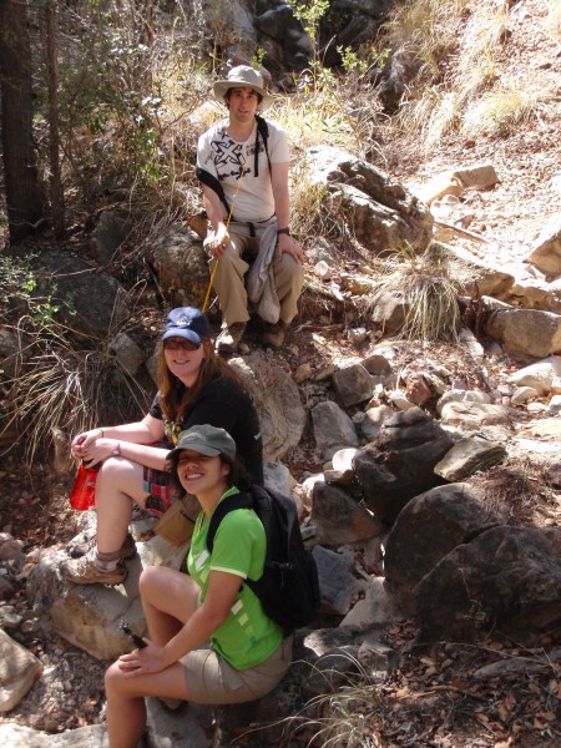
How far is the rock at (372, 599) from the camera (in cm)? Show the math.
Edges: (344, 617), (397, 617)
Actual size ≈ 22.7 cm
Apparent size = 397 - 344 = 53 px
Focal length ≈ 810 px
Depth = focal length * actual size / apparent size = 810 * 22.7 / 53 = 346.9 cm
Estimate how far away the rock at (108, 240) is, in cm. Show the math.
Edges: (119, 215), (96, 261)
Actual size ≈ 34.7 cm
Apparent size = sqrt((119 - 96)^2 + (261 - 215)^2) = 51 px
Depth = focal length * actual size / apparent size = 810 * 34.7 / 51 = 551.1 cm
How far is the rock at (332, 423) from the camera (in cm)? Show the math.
Edges: (327, 400), (335, 450)
Actual size ≈ 28.9 cm
Apparent size = sqrt((335 - 327)^2 + (450 - 400)^2) = 51 px
Depth = focal length * actual size / apparent size = 810 * 28.9 / 51 = 459.0 cm
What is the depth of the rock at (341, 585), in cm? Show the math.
Edges: (331, 550), (343, 616)
Actual size ≈ 30.9 cm
Apparent size = sqrt((343 - 331)^2 + (616 - 550)^2) = 67 px
Depth = focal length * actual size / apparent size = 810 * 30.9 / 67 = 373.6 cm
